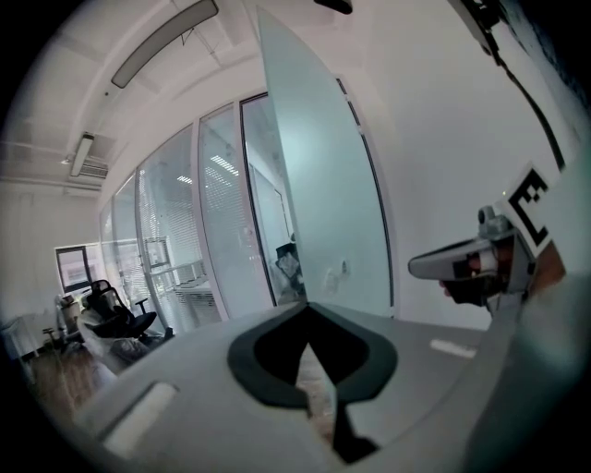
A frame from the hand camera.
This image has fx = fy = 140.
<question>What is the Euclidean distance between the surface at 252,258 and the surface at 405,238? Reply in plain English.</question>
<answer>The distance of the surface at 252,258 from the surface at 405,238 is about 1021mm.</answer>
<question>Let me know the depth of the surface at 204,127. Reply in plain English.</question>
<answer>The estimated depth of the surface at 204,127 from the camera is 878mm.</answer>
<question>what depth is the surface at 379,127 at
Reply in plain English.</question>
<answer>From where the picture was taken, the surface at 379,127 is about 735mm away.</answer>
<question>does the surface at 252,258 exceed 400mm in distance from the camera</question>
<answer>Yes</answer>
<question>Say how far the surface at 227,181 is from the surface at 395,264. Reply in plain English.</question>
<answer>From the surface at 227,181 to the surface at 395,264 it is 1278mm.</answer>
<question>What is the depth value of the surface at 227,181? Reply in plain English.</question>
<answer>Along the camera's viewing axis, the surface at 227,181 is 884mm out.</answer>
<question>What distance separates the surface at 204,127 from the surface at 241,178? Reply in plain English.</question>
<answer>Measured in 3D, the distance from the surface at 204,127 to the surface at 241,178 is 688mm.</answer>
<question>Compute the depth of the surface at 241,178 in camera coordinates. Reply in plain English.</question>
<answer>Measured from the camera, the surface at 241,178 is 872mm away.</answer>
